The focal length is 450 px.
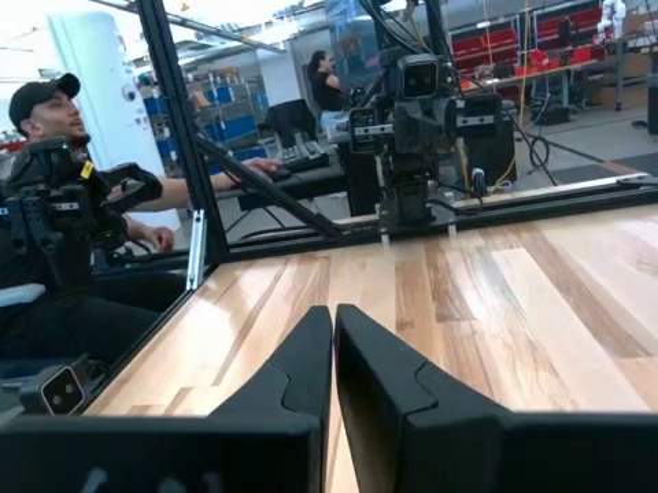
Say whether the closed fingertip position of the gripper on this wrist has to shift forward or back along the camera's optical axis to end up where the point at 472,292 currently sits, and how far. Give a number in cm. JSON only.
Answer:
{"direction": "forward", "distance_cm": 43.4}

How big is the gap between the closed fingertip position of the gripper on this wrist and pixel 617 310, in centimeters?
44.7

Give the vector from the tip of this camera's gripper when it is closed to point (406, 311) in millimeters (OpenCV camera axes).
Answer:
(88, 57, 418)

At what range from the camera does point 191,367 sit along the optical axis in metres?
0.491

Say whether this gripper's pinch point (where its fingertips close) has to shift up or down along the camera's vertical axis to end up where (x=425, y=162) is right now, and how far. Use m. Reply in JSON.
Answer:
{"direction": "up", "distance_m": 0.151}

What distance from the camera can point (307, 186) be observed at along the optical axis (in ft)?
4.171

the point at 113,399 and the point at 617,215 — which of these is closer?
the point at 113,399

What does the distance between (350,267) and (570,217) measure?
13.90 inches

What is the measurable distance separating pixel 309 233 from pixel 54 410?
0.525 metres

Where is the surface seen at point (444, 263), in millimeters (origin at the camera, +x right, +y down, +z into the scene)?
(160, 24, 636)

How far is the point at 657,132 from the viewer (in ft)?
13.930

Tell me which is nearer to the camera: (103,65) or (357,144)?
(357,144)

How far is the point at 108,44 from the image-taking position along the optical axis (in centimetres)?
314.3

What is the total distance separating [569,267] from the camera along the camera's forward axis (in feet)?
1.826

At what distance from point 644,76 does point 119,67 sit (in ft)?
15.201

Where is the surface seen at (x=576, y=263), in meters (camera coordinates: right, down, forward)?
(0.300, 0.021, 0.565)

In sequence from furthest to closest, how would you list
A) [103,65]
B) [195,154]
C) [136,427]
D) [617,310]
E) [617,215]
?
[103,65]
[195,154]
[617,215]
[617,310]
[136,427]

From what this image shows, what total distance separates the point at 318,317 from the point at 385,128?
520 mm

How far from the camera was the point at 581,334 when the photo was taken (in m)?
0.427

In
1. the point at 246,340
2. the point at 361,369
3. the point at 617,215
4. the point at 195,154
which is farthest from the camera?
the point at 195,154

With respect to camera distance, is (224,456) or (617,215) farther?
(617,215)

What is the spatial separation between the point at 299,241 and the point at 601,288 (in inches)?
18.44

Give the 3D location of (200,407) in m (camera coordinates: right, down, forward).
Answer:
(-0.124, 0.156, 0.419)

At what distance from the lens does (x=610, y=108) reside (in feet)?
14.689

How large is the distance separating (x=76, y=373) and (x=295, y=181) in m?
0.909

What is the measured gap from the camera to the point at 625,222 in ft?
2.149

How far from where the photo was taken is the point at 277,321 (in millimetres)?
563
